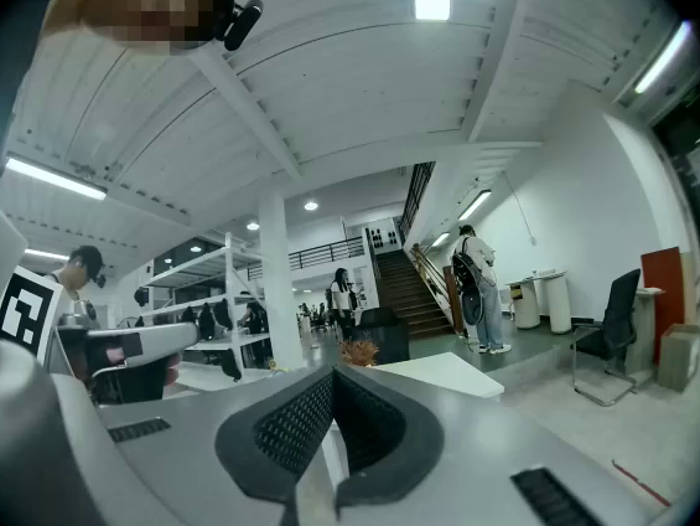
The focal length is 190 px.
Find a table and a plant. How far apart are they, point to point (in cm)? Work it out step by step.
Table: at (441, 372), depth ≈ 85.5 cm
Plant: at (361, 351), depth ≈ 97.6 cm
Difference across the image ≈ 43.8 cm
Depth difference = 97.6 − 85.5 = 12.1 cm
Total distance = √(difference across the image² + depth difference²) = √(43.8² + 12.1²) = 45.4 cm
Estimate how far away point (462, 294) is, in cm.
204.3
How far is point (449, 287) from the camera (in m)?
3.149
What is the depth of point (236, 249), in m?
1.601
